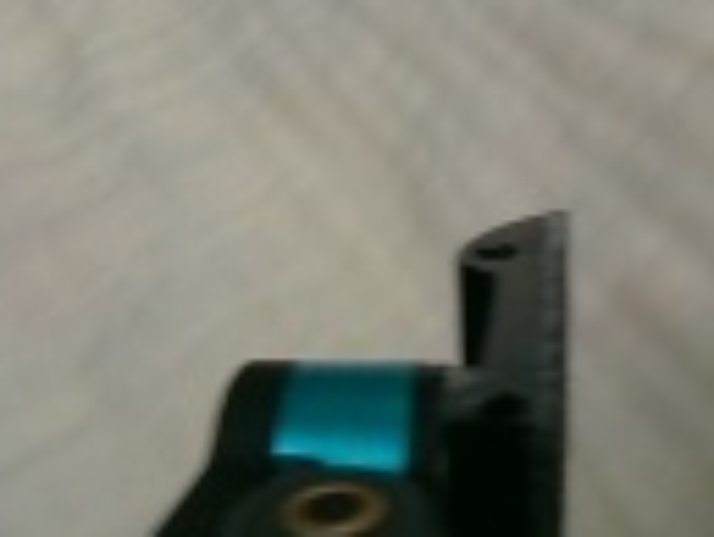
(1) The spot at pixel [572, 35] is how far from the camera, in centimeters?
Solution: About 17.6 cm.
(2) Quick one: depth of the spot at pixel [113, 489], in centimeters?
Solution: About 15.8 cm.
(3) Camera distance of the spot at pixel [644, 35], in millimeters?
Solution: 171 mm from the camera.
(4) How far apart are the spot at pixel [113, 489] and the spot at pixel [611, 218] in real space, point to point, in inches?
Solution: ~2.8 in
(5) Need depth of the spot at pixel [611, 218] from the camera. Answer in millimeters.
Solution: I'd say 156 mm.
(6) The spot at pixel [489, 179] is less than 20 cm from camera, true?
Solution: yes
